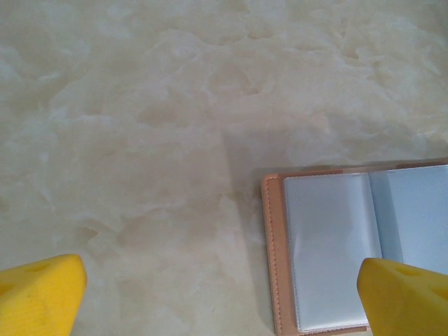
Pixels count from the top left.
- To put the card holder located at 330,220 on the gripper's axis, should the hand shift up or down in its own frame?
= down
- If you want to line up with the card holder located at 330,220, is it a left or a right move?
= right
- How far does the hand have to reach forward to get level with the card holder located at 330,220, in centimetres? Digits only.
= 8.1
